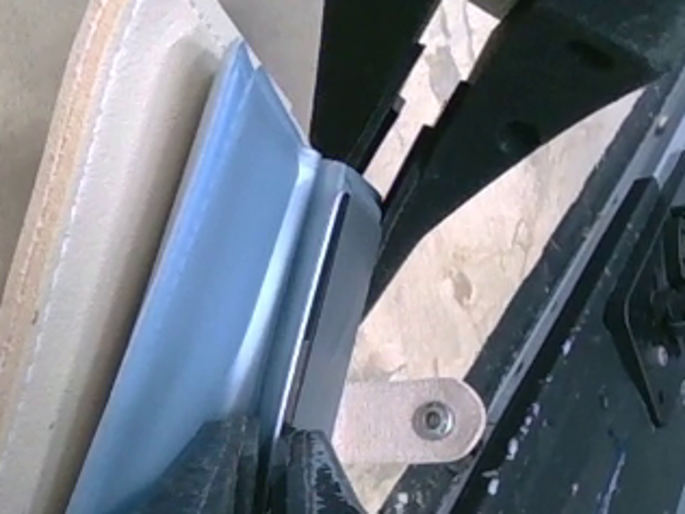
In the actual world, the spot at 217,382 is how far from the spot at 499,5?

0.089m

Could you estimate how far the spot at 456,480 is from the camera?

0.311m

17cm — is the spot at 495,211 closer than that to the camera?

No

